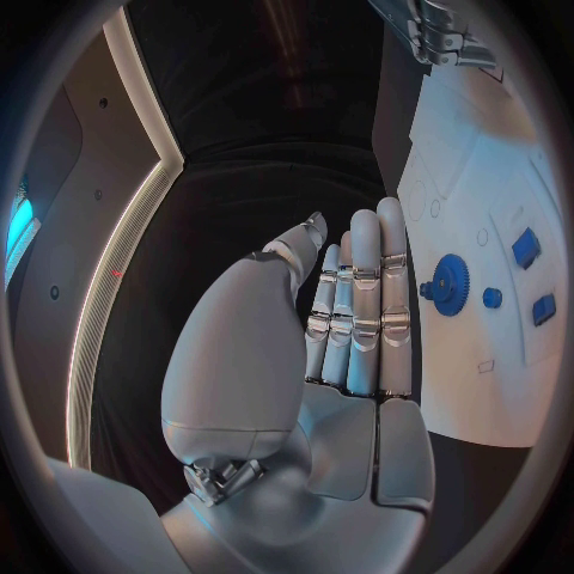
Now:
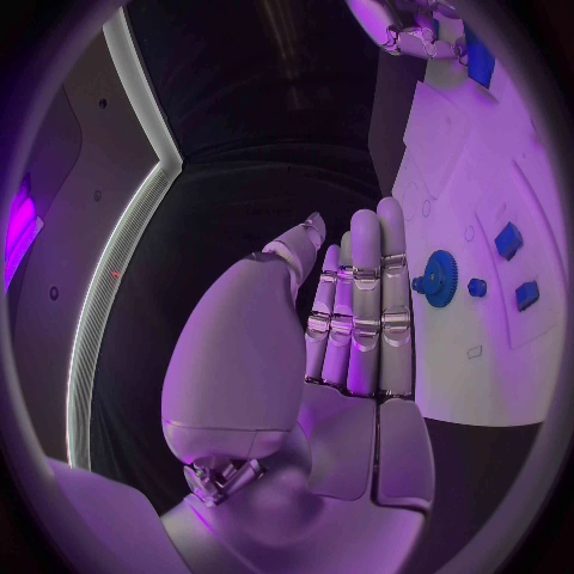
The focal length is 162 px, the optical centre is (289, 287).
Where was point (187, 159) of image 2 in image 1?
[188, 158]
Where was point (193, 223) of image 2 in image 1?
[193, 222]
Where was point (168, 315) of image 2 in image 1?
[168, 315]
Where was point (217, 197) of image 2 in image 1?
[218, 197]
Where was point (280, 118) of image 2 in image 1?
[282, 117]
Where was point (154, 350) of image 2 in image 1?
[154, 351]
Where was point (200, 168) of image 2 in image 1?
[201, 166]
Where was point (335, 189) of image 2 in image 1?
[338, 188]
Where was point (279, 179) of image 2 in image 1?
[280, 178]
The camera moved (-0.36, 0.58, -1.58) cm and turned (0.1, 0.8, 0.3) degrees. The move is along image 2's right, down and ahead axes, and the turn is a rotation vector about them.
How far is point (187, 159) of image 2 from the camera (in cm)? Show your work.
Match in image 1: (188, 158)
Lens distortion: too large to triangulate
Depth ≈ 128.3 cm
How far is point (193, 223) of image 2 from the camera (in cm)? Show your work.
Match in image 1: (193, 222)
Lens distortion: too large to triangulate
Depth ≈ 91.9 cm
